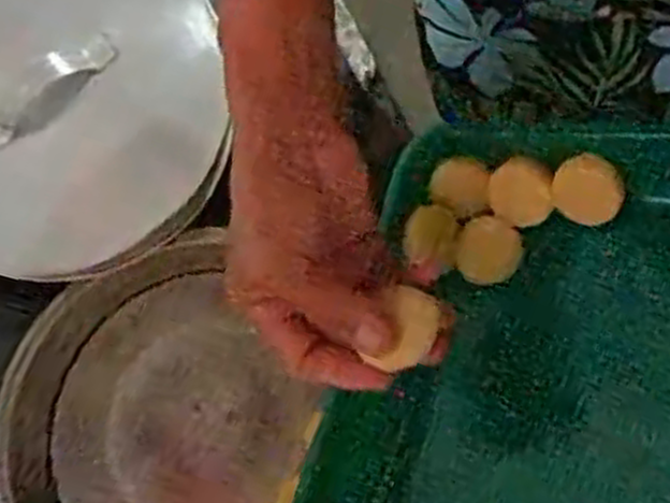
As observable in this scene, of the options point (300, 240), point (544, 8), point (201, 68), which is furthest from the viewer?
point (201, 68)

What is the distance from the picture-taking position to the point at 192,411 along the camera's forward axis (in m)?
0.641

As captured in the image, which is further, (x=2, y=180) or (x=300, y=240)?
(x=2, y=180)

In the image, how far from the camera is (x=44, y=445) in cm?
62.0

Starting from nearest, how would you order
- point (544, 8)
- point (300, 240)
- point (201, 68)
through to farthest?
point (300, 240) < point (544, 8) < point (201, 68)

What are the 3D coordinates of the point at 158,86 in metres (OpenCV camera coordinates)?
(-0.129, -0.123, 0.649)

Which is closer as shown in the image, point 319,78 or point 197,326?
point 319,78

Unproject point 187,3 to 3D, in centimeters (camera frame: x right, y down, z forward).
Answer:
(-10.9, -18.6, 64.9)

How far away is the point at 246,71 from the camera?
40.6 cm

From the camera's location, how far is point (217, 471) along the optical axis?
62.5cm

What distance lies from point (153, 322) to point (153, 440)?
0.084 meters

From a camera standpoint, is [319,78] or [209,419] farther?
[209,419]

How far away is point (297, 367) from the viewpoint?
0.408m

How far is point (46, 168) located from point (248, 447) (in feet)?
0.802

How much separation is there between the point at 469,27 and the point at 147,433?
1.278 feet

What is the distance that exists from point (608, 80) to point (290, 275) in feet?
1.206

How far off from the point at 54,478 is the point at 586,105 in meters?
0.490

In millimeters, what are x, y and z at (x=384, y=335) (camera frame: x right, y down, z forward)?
(23, 37, 383)

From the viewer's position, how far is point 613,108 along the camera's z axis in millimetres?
670

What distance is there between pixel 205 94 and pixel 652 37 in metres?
0.336

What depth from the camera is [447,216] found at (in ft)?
1.654

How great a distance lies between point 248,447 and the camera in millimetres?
628

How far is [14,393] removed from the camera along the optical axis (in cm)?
62.4
